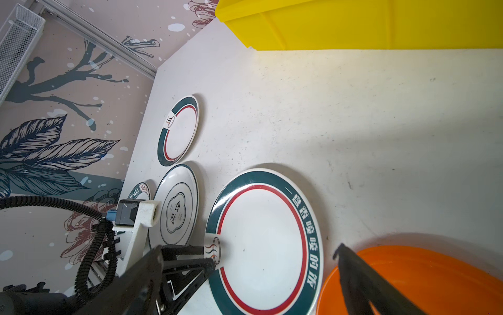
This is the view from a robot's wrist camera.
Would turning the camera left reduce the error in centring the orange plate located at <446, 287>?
no
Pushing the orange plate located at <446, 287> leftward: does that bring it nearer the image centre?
yes
